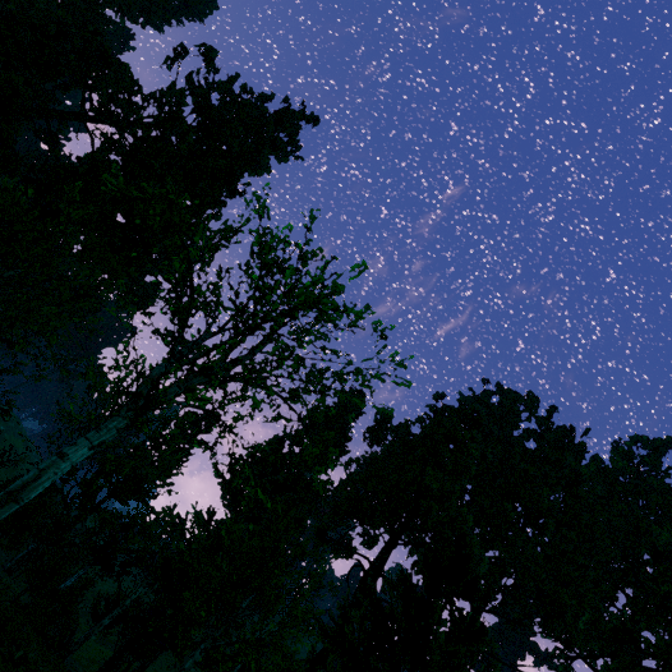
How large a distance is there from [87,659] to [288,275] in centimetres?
5039

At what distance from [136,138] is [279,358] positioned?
82.4 feet

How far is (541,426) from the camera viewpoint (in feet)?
157

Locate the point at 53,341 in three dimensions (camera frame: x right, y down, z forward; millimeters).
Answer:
(-13669, 273, 20296)

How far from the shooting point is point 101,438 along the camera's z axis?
17555 millimetres

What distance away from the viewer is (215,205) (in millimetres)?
34158

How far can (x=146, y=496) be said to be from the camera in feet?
151

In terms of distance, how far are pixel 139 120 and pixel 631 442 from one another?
68.4 metres

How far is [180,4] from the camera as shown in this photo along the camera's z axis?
7540cm

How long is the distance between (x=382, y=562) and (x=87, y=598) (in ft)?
200

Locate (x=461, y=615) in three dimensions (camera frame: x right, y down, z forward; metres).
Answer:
(12.45, 27.51, 39.73)

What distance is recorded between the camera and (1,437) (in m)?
74.6

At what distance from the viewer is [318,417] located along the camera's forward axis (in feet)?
83.2

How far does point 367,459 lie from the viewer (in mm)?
23408

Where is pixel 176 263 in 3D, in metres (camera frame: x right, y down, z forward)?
(-6.79, -3.10, 17.80)

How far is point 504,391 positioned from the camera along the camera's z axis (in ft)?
194
